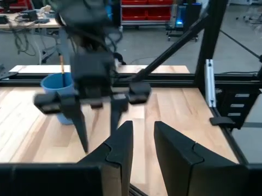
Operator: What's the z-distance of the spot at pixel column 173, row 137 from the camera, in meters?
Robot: It's roughly 0.081 meters from the lens.
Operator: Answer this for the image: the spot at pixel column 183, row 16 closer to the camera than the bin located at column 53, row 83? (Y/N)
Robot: N.
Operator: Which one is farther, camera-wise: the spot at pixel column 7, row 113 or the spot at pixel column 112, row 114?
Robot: Farther: the spot at pixel column 7, row 113
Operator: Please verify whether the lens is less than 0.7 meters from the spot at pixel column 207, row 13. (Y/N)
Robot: Y.
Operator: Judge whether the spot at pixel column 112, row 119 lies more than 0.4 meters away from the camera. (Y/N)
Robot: N.
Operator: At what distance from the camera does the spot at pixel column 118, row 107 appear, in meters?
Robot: I'd estimate 0.275 meters.
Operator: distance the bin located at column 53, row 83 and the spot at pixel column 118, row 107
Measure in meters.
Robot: Roughly 0.248 meters.
